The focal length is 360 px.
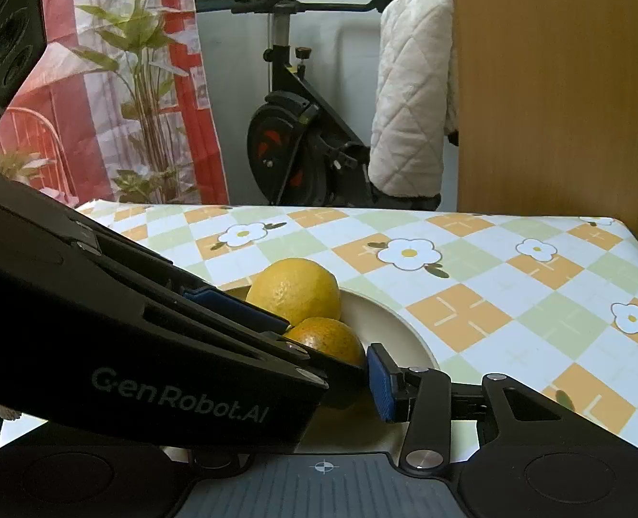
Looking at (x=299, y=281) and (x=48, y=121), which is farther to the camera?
(x=48, y=121)

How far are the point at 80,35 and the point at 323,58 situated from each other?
92.3cm

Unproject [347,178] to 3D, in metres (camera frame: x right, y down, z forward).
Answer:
(0.090, -0.257, 1.117)

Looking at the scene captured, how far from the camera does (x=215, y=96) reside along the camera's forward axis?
4.451 ft

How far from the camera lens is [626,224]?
326 millimetres

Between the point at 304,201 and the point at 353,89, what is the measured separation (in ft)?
1.578

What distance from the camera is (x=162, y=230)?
42.5 cm

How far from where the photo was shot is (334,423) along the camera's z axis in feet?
0.529

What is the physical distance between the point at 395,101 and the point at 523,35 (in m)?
0.324

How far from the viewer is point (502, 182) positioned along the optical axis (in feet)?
1.476

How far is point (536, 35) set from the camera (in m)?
0.311

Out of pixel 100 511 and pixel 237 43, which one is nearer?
pixel 100 511

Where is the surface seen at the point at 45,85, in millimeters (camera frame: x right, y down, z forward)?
(-740, -479, 673)

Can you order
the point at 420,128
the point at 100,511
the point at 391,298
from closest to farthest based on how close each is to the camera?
the point at 100,511 → the point at 391,298 → the point at 420,128

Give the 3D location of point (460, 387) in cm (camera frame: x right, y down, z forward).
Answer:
(4.1, 3.7, 9.3)

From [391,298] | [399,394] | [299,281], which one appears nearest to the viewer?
[399,394]

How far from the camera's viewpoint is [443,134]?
64.6 centimetres

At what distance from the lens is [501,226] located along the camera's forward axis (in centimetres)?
33.0

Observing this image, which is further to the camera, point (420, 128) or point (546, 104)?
point (420, 128)

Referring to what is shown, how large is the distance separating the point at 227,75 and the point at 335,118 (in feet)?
2.104

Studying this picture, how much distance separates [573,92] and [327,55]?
116.1 cm

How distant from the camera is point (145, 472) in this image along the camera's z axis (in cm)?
4.9

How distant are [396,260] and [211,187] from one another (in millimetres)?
982
